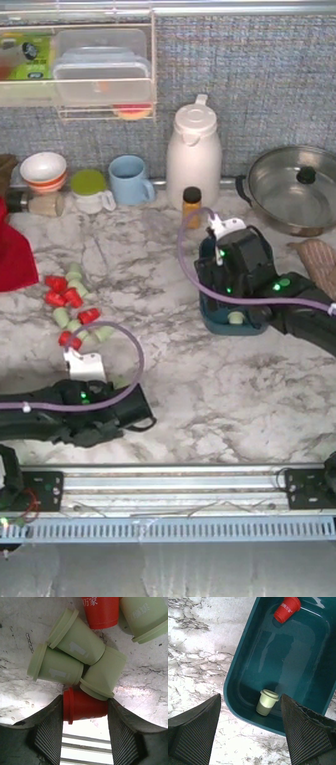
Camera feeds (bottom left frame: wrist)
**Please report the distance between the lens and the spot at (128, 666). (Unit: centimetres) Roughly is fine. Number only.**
14

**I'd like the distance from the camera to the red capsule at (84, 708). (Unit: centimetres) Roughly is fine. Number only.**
13

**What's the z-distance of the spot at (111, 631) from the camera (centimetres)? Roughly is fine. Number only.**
13

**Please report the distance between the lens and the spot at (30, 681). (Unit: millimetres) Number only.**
149

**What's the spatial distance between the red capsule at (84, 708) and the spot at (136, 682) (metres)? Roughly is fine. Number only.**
0.06

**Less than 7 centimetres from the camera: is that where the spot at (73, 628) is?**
No

